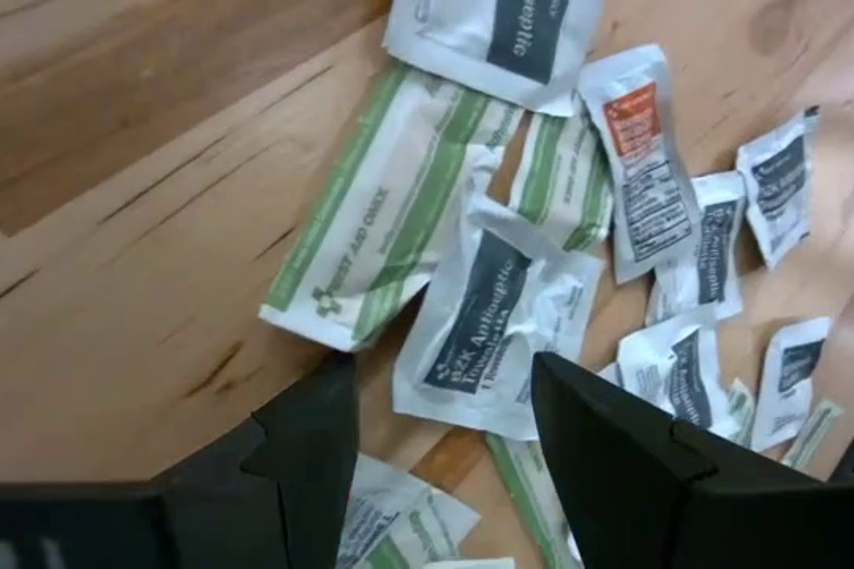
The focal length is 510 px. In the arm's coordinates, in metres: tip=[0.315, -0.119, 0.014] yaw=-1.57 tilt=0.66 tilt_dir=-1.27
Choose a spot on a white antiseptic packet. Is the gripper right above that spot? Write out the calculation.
White antiseptic packet: at (491, 331)
Spot straight below the gripper: (445, 374)
Offset right in the image ≈ 0.013 m
Offset up in the image ≈ 0.007 m
Image right, in the arm's axes = (cos(yaw), sin(yaw)) = (cos(-1.57), sin(-1.57)) = (0.001, -1.000)
Image up, in the arm's axes = (-sin(yaw), cos(yaw)) = (1.000, 0.001)
Move = offset right × image right + offset up × image up = 0.013 × (0.001, -1.000) + 0.007 × (1.000, 0.001) = (0.007, -0.013) m
Target = tip + move = (0.315, -0.119) + (0.007, -0.013) = (0.322, -0.132) m
Distance to move = √(0.007² + (-0.013)²) = 0.015 m
Lined up (within 0.02 m)? 0.015 < 0.02, so yes
